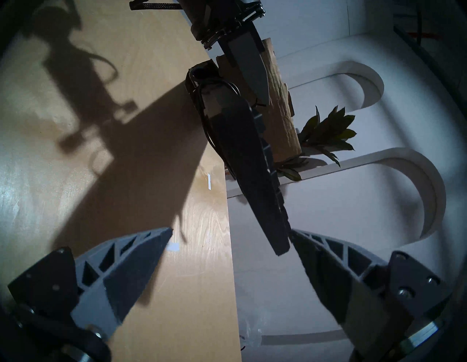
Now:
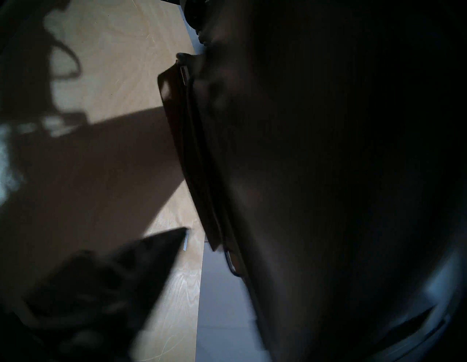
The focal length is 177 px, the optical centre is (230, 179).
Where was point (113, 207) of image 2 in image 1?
[146, 152]
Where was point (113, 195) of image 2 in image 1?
[144, 143]
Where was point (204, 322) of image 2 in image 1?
[240, 267]
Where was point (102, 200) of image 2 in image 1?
[137, 147]
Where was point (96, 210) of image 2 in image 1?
[134, 155]
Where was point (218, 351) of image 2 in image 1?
[256, 291]
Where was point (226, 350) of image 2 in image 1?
[263, 289]
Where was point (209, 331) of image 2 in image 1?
[245, 274]
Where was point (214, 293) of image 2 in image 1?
[245, 240]
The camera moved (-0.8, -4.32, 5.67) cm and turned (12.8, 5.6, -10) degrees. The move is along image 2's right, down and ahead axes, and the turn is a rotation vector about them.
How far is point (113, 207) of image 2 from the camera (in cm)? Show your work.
In image 1: (146, 152)
Lens distortion: too large to triangulate
Depth by eye ≈ 21.7 cm
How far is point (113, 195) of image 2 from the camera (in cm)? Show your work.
In image 1: (144, 143)
Lens distortion: too large to triangulate
Depth by eye ≈ 22.0 cm
